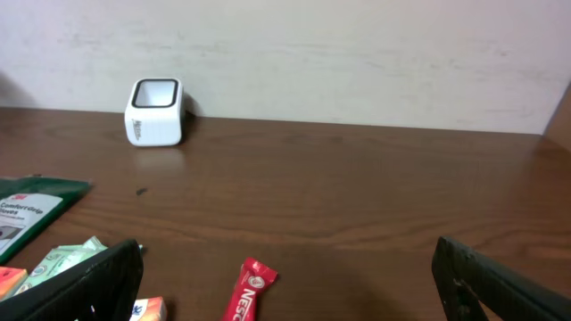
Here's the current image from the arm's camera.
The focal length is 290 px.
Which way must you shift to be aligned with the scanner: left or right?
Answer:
left
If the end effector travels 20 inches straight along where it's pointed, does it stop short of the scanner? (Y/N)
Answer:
N
